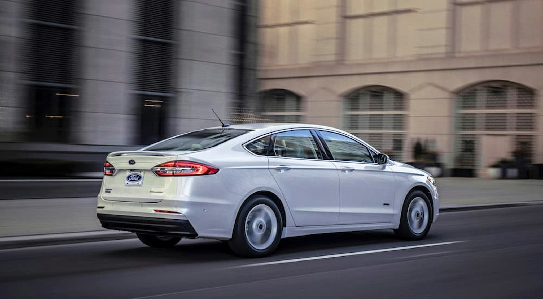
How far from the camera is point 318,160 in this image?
28.0ft

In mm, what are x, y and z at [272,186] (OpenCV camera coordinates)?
(16, 409, 7836)

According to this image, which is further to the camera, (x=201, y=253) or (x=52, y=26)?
(x=52, y=26)

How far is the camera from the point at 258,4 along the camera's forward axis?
75.6 feet

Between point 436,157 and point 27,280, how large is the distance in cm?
3132

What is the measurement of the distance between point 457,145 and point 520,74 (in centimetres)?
484

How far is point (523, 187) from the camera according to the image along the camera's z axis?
25.1m

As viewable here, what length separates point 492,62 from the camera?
116 feet

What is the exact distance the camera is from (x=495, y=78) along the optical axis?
35.2 m

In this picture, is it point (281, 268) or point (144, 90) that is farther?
point (144, 90)

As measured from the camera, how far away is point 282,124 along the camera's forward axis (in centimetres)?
836

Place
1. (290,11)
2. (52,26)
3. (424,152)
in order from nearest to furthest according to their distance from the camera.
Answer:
(52,26), (424,152), (290,11)

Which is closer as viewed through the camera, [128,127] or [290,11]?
[128,127]

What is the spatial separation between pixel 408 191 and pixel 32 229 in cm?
510

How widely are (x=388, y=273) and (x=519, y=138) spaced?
98.5 feet

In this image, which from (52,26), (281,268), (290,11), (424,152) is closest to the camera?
(281,268)

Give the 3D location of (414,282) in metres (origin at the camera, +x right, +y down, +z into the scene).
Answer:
(1.32, 1.22, 6.57)

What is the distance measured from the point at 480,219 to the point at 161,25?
11.1 metres

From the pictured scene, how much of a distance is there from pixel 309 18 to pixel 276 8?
8.74 ft

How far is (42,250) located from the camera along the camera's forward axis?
8.41 m

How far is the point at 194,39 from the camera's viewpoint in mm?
21094

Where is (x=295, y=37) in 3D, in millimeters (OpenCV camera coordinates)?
(1422, -6699, 42812)

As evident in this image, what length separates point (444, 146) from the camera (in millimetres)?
36812
